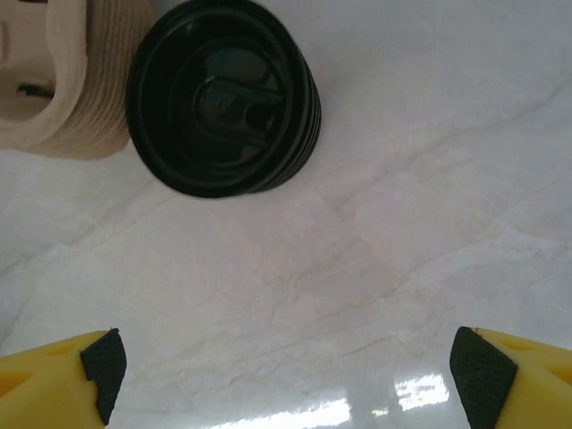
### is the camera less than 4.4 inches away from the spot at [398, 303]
No.

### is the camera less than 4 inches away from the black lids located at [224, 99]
No.

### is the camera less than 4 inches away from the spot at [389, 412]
No.

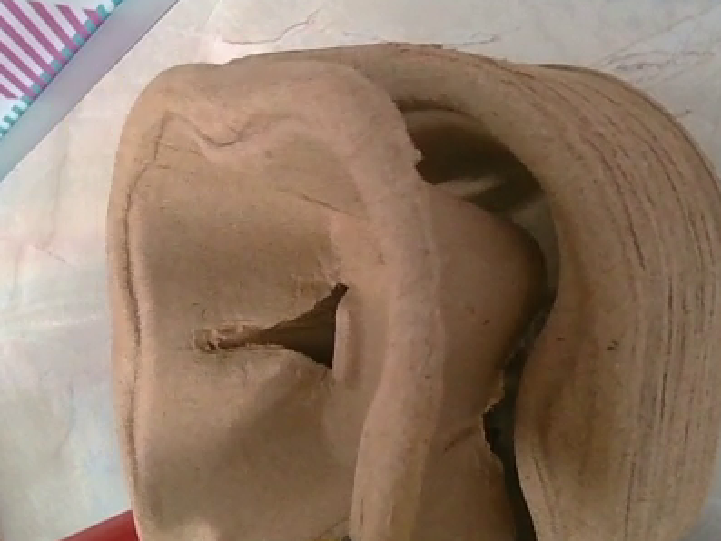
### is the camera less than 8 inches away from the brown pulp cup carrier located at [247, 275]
Yes.

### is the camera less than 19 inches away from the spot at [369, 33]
Yes.

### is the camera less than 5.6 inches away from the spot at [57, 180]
No.

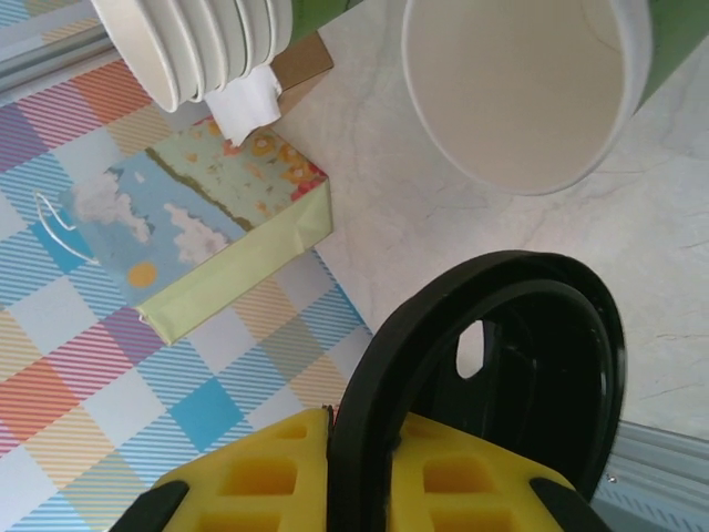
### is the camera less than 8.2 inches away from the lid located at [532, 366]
Yes.

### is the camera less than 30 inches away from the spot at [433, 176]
Yes.

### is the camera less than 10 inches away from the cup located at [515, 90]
Yes.

